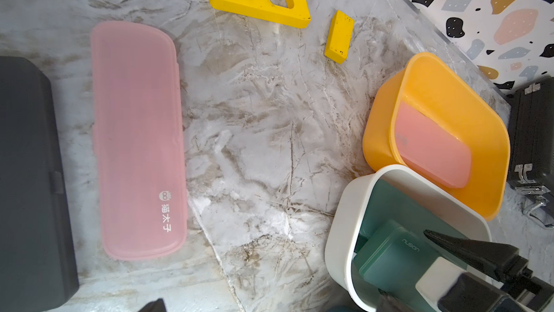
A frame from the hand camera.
Between the black case at (20, 255) and the pink case at (138, 116), the distance is 13.9 cm.
The maximum extent of the pink case at (138, 116) is roughly 21.7 cm.
